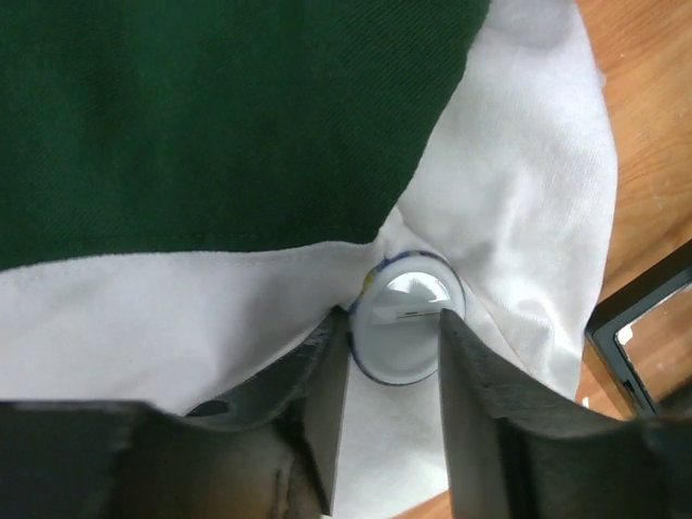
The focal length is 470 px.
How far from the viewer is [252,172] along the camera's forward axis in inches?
3.73

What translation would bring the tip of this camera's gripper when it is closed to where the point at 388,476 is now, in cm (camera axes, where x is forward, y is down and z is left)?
(1.2, 5.6, 0.1)

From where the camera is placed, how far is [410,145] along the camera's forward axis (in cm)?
9.0

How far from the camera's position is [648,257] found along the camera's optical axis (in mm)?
158

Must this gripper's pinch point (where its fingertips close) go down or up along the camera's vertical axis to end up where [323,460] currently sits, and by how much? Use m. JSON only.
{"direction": "down", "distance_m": 0.024}

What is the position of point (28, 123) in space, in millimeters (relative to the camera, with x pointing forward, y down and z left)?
(103, -28, 65)

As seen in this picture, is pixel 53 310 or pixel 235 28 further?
pixel 53 310

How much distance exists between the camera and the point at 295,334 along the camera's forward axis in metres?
0.115

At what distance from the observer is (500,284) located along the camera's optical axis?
0.439ft

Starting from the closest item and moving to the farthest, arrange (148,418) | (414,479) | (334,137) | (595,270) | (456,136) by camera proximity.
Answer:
(148,418) → (334,137) → (456,136) → (595,270) → (414,479)

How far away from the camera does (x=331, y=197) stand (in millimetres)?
94

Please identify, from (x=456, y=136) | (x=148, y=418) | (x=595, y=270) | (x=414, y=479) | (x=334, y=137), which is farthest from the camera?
(x=414, y=479)

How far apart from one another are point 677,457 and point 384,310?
0.100 m

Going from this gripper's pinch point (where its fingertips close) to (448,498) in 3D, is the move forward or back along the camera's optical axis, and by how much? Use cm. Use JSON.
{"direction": "forward", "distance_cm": 3.0}

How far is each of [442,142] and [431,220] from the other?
0.067 feet

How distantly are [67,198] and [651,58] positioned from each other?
0.551 ft

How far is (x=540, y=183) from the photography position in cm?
11.5

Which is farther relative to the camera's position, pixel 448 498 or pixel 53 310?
pixel 448 498

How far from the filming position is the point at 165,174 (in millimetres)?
100

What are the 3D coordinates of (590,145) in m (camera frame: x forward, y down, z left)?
(0.109, -0.028, -0.060)

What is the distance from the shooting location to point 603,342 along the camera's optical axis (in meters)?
0.148

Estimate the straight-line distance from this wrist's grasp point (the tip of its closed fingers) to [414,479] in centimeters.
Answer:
6.0

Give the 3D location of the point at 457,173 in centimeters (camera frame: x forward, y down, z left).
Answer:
(11.4, -2.1, -2.8)

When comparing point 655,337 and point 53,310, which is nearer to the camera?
point 53,310

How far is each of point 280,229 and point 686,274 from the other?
0.131m

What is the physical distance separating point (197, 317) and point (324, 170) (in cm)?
4.5

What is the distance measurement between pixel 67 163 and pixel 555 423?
0.106m
